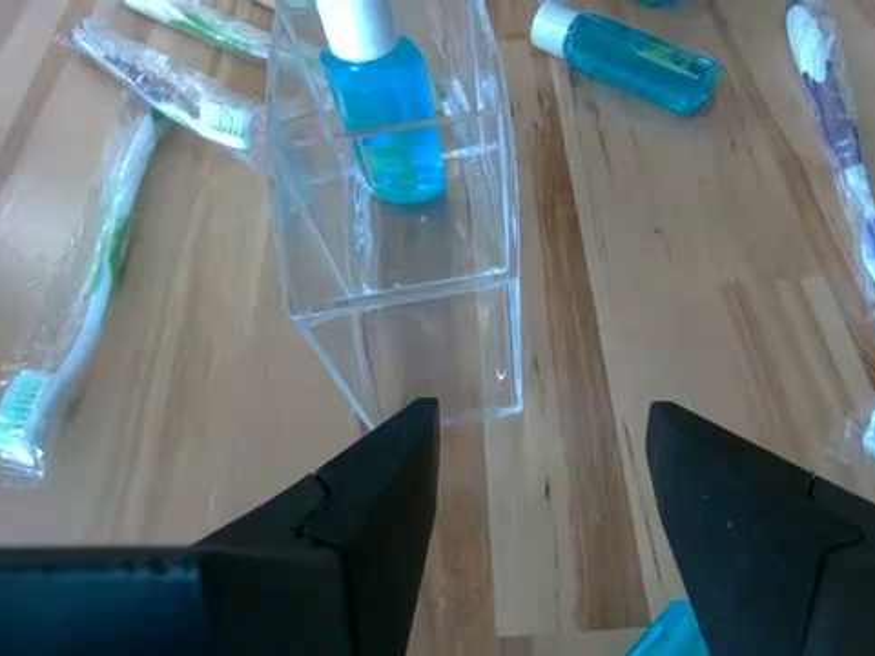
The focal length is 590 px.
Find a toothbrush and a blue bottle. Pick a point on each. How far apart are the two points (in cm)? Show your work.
Toothbrush: at (179, 92), depth: about 27.6 cm
Blue bottle: at (374, 62), depth: about 19.3 cm
Difference in the image plane: about 11.3 cm
Depth difference = 27.6 - 19.3 = 8.3 cm
Distance = sqrt(difference in the image plane^2 + depth difference^2) = sqrt(11.3^2 + 8.3^2) = 14.0 cm
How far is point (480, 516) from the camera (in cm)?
18.7
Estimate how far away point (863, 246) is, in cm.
22.6
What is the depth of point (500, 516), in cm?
18.7
